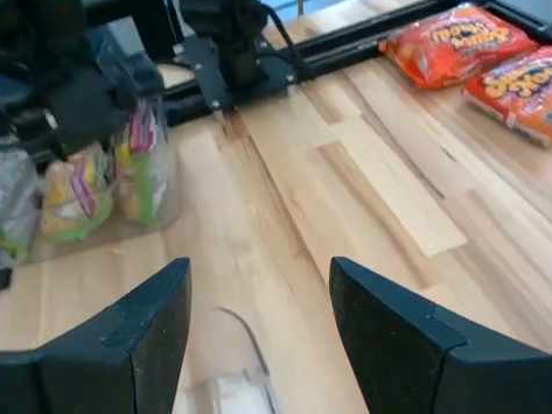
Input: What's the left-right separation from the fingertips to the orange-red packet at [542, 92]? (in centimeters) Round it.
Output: 31 right
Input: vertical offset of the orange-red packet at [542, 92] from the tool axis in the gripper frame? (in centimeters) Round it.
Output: 3 up
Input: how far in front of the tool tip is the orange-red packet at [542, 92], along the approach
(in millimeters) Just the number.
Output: 304
